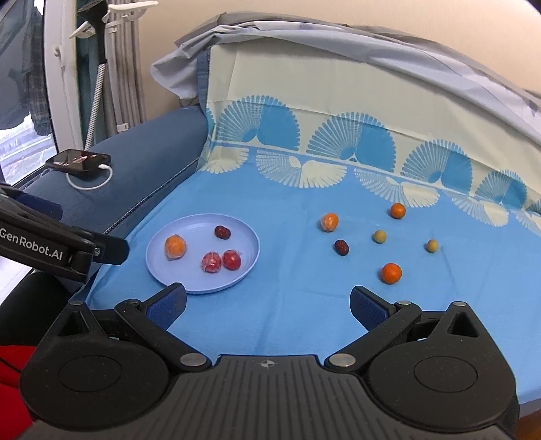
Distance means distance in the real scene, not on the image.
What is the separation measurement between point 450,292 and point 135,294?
1.798 ft

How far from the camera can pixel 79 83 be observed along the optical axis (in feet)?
2.35

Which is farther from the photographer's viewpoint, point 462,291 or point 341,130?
point 341,130

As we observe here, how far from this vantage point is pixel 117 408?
35 millimetres

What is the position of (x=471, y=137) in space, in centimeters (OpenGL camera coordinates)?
(65.7, 28.8, -58.4)

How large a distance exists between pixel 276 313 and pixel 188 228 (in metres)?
0.25

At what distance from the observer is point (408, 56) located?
536mm

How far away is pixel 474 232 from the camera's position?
0.50 m

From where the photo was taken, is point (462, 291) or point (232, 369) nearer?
point (232, 369)

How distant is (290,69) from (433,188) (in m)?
0.58

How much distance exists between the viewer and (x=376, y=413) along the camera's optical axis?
3.7cm

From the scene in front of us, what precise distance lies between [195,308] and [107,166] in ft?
0.96

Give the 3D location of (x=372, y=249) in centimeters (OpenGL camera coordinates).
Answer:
(20.3, -4.4, -46.6)

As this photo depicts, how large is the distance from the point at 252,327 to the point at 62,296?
1.038 ft

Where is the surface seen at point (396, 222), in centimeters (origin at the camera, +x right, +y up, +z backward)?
(29.7, 1.0, -53.7)

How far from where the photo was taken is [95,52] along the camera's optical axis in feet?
1.98

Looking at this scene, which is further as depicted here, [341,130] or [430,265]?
[341,130]

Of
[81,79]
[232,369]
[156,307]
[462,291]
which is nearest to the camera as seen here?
[232,369]

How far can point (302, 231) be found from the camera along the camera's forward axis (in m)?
0.52

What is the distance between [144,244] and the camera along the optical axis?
0.45 metres

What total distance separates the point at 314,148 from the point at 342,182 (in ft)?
0.48

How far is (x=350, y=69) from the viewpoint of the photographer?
617mm

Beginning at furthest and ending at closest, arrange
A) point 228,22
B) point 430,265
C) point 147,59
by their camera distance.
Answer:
point 147,59 > point 228,22 > point 430,265
